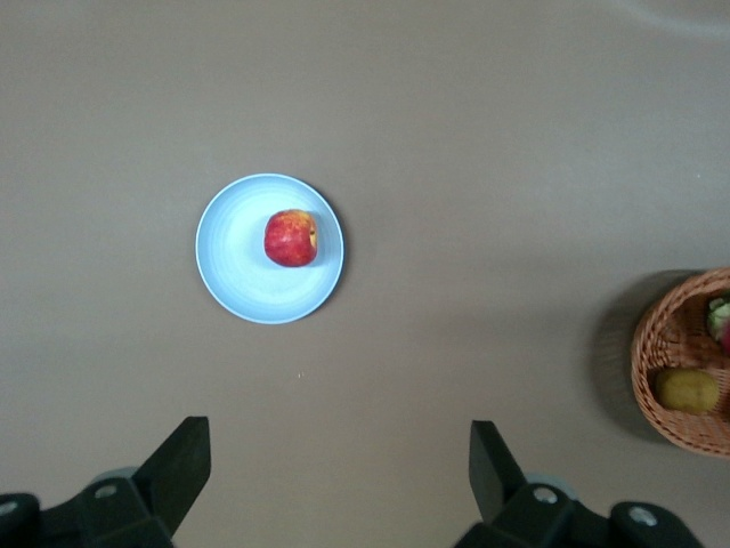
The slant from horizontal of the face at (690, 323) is 3 deg.
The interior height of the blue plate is 1.6 cm.
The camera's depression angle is 84 deg.
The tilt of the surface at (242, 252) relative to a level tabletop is 2 deg.
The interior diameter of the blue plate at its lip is 18.6 cm.
